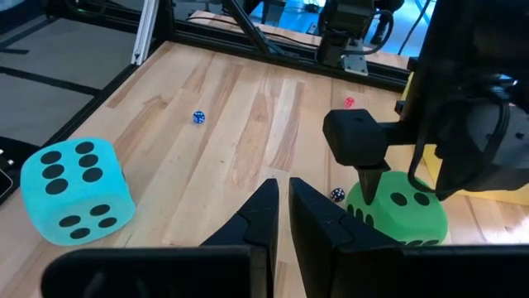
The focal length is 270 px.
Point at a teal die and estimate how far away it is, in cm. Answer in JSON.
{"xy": [74, 189], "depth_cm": 23.9}
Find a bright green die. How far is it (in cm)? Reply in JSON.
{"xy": [405, 213], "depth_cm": 27.1}
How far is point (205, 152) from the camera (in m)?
0.391
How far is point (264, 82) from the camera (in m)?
0.533
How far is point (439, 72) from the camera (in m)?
0.197
